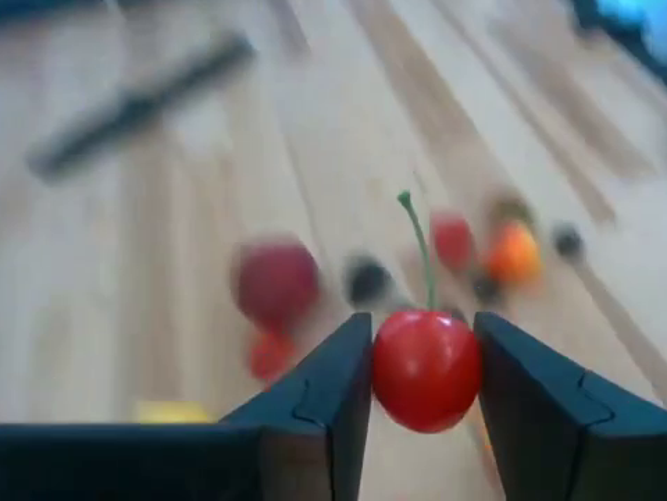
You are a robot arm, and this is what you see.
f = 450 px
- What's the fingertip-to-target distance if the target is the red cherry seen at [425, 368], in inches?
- approximately 1.0 in
